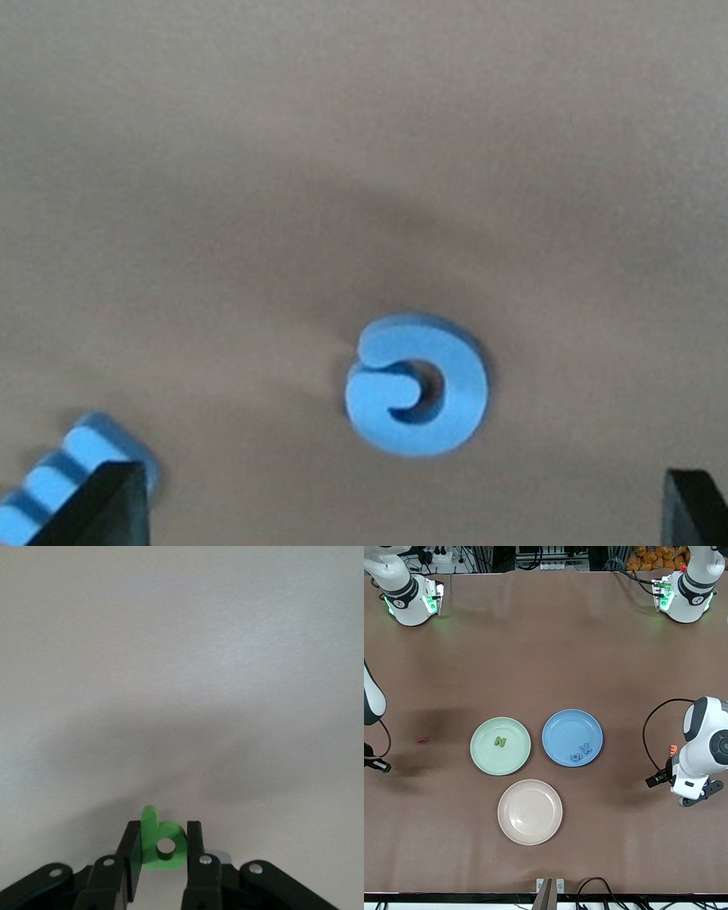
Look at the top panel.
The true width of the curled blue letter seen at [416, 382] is 3.3 cm.
